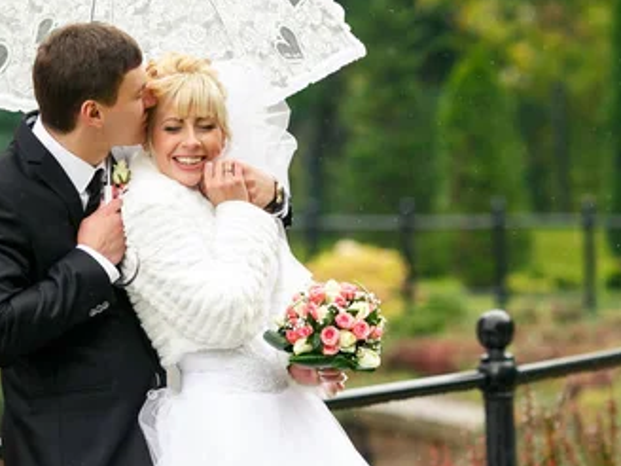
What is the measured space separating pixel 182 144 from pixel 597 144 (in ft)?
92.2

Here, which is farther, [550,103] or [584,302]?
[550,103]

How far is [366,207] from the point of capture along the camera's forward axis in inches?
1042

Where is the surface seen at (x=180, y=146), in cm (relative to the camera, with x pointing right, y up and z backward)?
(-25, 16, -324)

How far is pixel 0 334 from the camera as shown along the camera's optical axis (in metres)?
2.92

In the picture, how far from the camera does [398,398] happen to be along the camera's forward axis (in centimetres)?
423

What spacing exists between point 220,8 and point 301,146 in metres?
30.5

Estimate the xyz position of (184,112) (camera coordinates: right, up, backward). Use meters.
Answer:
(-0.24, 0.23, -3.22)

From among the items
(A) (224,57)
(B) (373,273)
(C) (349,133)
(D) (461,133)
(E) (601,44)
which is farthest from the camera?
(C) (349,133)

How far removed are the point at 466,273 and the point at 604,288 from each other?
70.6 inches

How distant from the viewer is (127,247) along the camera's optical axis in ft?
10.4

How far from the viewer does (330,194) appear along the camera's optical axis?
3227 centimetres

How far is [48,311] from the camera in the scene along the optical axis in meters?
2.94

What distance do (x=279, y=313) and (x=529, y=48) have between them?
25.6m

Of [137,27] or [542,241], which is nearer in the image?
[137,27]

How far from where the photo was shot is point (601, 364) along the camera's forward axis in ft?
16.2

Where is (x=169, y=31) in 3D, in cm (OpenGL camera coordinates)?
(-30, 44, -368)

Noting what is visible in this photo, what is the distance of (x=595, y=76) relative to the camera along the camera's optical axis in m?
28.2

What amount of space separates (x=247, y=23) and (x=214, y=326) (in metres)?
0.83

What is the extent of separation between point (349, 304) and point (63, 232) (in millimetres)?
547

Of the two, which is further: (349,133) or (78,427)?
(349,133)

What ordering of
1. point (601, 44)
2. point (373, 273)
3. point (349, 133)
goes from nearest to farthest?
point (373, 273) < point (601, 44) < point (349, 133)

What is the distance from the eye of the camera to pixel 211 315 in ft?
10.3
